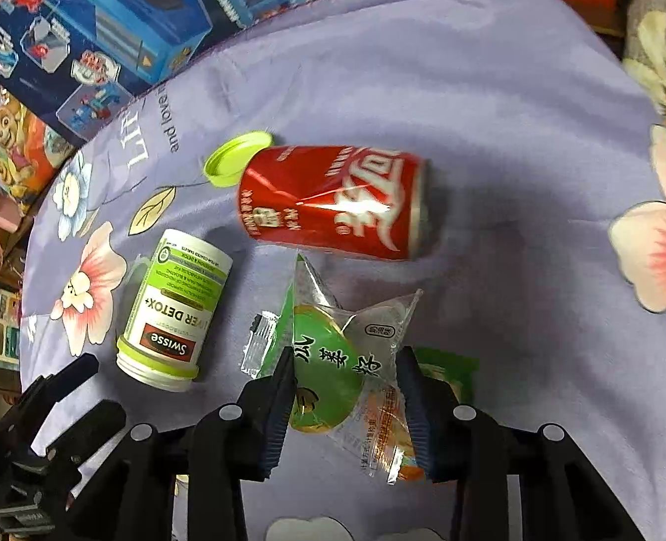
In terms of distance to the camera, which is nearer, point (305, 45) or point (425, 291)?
point (425, 291)

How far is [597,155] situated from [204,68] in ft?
1.11

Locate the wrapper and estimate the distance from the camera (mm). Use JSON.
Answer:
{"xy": [348, 356], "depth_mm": 105}

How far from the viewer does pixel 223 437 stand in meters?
0.07

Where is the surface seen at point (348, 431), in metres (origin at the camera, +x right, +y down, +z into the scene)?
(0.005, 0.060, 0.103)

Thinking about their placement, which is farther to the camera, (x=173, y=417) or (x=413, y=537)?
(x=173, y=417)

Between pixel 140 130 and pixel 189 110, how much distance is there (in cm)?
6.7

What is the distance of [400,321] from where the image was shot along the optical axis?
10.7cm

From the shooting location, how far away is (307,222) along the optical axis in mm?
137

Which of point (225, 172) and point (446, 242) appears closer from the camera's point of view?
point (446, 242)

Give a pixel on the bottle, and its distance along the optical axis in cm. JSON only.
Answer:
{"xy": [173, 307], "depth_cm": 15.0}

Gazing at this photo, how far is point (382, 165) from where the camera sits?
0.13m

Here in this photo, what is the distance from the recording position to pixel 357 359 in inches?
4.12

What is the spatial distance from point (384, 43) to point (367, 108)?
74mm

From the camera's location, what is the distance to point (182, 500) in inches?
6.01

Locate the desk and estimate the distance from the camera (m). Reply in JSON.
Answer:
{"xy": [501, 84], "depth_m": 0.160}

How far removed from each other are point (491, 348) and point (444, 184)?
9.6cm

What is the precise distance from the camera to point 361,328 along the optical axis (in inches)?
4.16

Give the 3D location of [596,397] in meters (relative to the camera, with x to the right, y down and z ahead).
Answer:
(0.137, 0.066, 0.104)

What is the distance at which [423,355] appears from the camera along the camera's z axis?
0.14m
